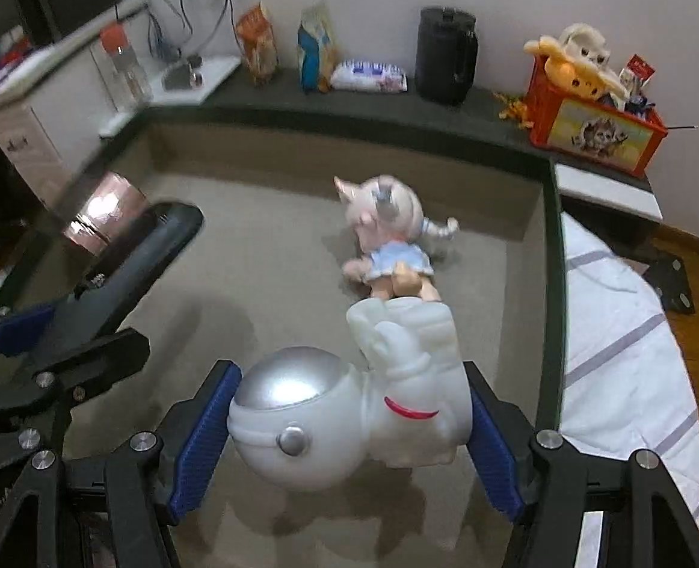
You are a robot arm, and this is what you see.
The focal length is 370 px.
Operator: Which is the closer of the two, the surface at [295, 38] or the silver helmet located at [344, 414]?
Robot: silver helmet located at [344, 414]
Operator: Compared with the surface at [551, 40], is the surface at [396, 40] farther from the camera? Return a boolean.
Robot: true
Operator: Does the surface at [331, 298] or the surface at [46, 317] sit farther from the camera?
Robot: surface at [331, 298]
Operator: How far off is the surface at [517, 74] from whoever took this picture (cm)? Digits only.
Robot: 80.1
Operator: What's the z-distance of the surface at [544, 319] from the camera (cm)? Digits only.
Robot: 14.1
